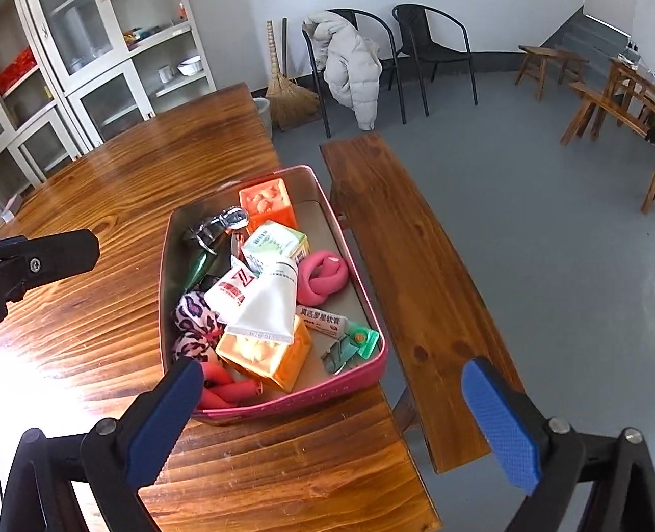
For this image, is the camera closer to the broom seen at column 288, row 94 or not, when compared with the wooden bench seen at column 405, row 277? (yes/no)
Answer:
No
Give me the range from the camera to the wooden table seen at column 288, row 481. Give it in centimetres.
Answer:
21.2 centimetres
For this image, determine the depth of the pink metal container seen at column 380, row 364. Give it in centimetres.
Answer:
22.0 centimetres
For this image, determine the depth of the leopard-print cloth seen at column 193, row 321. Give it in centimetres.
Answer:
26.2 centimetres
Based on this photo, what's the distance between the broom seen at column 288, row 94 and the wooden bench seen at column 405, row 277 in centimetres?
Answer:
166.2 centimetres
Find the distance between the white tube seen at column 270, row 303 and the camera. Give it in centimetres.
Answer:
22.2 centimetres
